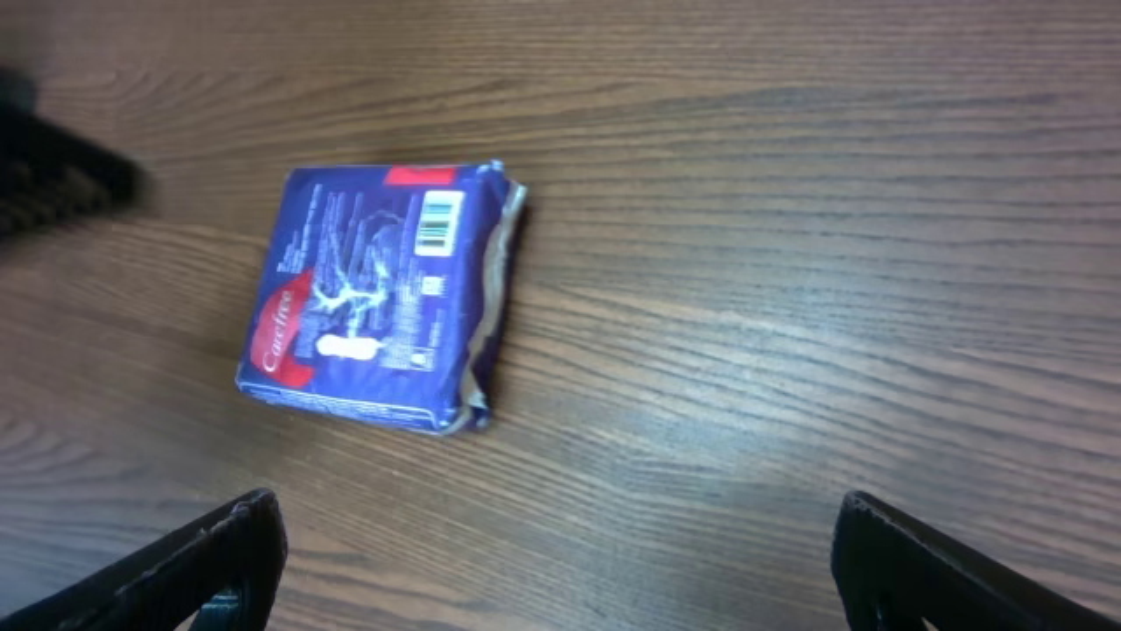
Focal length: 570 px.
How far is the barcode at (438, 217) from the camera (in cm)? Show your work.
Actual size ~ 3.2 cm
Opposite edges: (432, 254), (444, 191)
Apparent size = sqrt((444 - 432)**2 + (254 - 191)**2) = 64 px
Depth = focal length * actual size / apparent size = 570 * 3.2 / 64 = 28.5 cm
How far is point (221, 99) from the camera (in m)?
0.422
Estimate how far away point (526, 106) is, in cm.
33.5
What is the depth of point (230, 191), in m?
0.397
